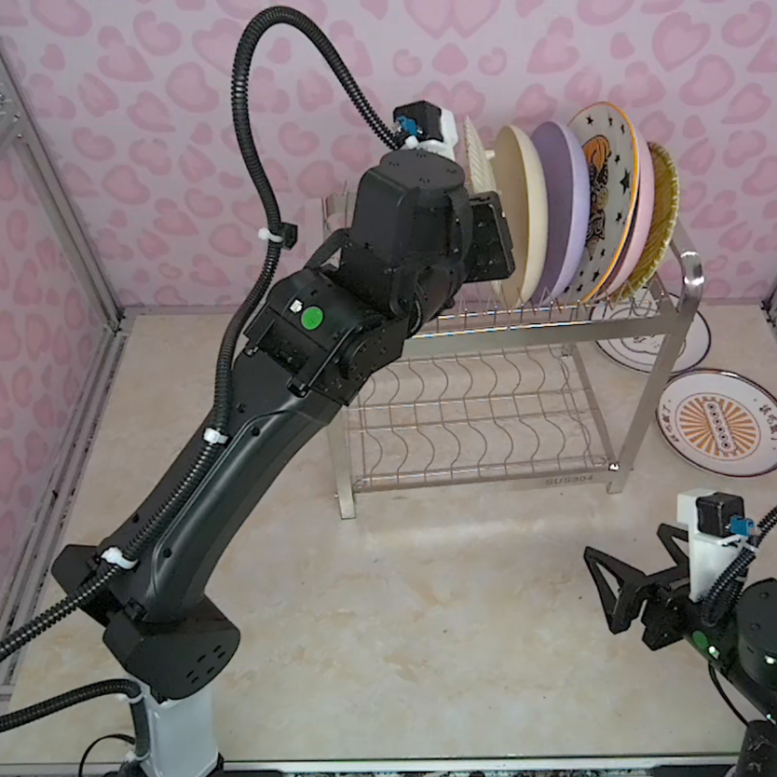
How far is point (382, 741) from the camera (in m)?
0.799
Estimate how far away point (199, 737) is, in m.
0.612
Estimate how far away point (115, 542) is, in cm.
44.4
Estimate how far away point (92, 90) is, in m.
0.956
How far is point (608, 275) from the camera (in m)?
0.690
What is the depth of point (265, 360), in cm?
44.5
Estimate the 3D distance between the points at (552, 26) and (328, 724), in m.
0.906
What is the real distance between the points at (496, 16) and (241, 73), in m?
0.594
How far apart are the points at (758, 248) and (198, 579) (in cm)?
108.0
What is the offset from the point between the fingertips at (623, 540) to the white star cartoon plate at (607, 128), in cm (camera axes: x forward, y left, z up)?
2.5, 0.9, 42.5
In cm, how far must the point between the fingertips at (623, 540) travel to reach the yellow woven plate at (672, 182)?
36.5
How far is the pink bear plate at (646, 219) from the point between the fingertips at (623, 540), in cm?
32.0
